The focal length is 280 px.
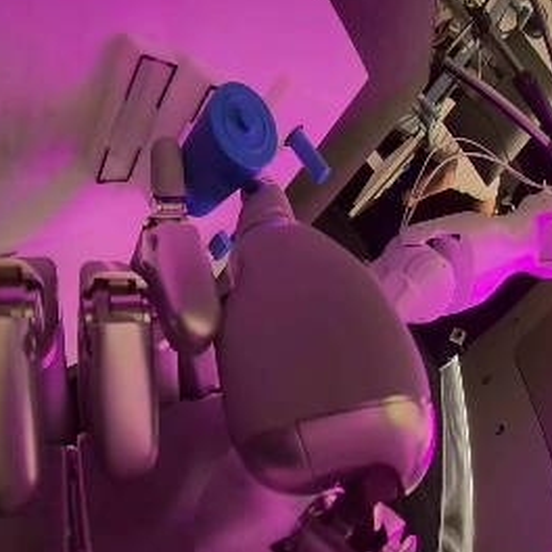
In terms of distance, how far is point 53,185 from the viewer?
99 mm

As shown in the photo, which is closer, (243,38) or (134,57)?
(134,57)

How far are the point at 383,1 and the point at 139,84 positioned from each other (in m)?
0.225

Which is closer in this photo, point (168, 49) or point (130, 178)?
point (168, 49)

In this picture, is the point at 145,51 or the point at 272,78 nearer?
the point at 145,51

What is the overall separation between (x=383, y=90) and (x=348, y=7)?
9.36 inches

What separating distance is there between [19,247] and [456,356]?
11.964 feet

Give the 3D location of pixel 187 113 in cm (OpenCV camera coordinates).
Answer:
(-3.9, -5.9, 11.4)

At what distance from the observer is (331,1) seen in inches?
5.84

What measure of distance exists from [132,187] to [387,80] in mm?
370

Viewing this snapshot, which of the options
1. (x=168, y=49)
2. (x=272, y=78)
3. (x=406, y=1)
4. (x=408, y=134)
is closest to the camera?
(x=168, y=49)

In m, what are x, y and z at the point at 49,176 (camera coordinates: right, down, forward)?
(-0.101, -0.034, 0.094)

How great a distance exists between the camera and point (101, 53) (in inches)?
2.96

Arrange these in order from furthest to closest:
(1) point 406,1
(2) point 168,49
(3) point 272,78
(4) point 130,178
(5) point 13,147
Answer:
(1) point 406,1
(3) point 272,78
(4) point 130,178
(2) point 168,49
(5) point 13,147

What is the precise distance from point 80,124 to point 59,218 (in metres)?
0.050

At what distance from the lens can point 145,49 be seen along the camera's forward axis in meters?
0.082

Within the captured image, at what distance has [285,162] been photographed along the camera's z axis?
0.920ft

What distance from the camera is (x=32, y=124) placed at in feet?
0.235

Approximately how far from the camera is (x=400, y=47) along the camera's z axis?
29.3cm

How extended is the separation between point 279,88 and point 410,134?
165.7 cm

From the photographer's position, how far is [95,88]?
0.084 metres

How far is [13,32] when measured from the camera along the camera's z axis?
0.148ft

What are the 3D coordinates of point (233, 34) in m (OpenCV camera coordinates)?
(-0.018, -0.095, 0.116)
